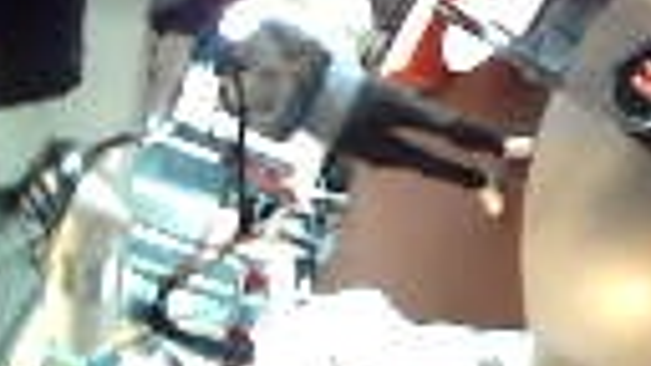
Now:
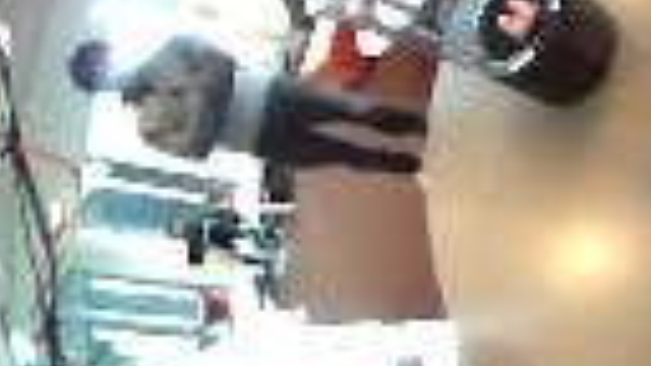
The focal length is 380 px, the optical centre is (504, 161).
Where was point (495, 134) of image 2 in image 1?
[604, 177]
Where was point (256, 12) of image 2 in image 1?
[339, 7]
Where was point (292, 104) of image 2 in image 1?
[381, 106]
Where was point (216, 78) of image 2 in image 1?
[309, 68]
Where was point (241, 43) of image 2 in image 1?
[328, 36]
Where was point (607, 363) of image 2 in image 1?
out of view
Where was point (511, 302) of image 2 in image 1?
[594, 327]
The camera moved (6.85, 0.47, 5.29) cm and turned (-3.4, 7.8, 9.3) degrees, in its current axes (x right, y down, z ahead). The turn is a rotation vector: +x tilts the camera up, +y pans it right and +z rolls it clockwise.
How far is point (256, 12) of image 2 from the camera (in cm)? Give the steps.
Same point in image 1: (339, 7)
Lens distortion: too large to triangulate
Estimated depth ≈ 416.3 cm
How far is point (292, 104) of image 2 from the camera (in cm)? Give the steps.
Same point in image 1: (381, 106)
Lens distortion: too large to triangulate
Estimated depth ≈ 129.6 cm
